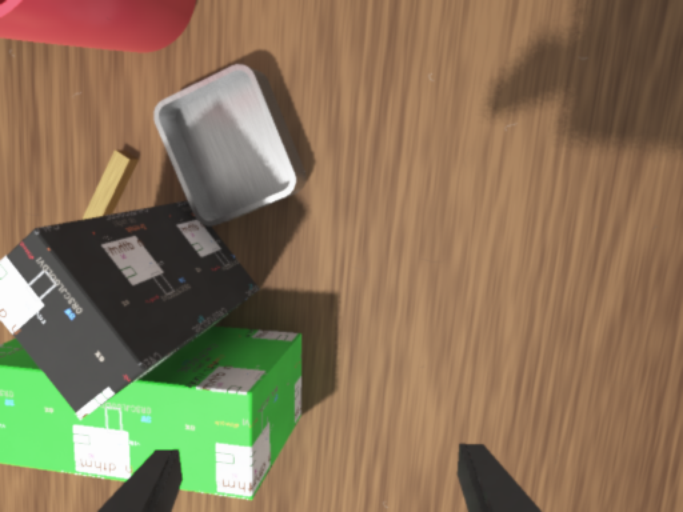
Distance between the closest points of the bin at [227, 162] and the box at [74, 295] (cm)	0.5
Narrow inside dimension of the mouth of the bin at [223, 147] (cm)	5.8
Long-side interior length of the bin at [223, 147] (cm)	6.9
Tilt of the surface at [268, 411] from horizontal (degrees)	90
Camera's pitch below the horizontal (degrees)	75
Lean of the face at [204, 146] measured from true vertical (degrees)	90
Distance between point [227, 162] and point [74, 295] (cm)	13.9
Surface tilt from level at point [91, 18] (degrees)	84
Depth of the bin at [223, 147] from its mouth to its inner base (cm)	2.0
